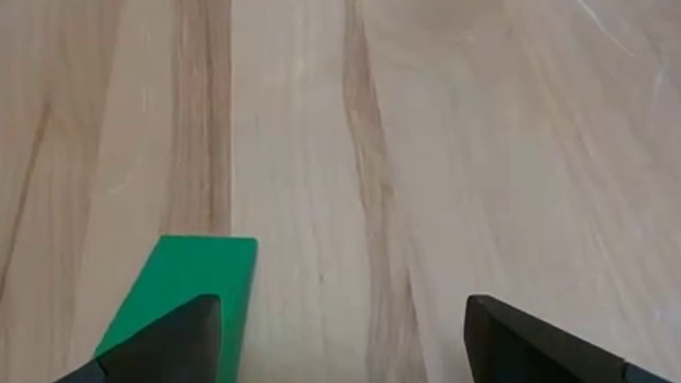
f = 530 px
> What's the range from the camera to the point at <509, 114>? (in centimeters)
15.7cm
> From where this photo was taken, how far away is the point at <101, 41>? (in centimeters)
19.8cm
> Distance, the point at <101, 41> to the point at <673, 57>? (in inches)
7.5in
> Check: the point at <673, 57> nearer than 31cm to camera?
Yes
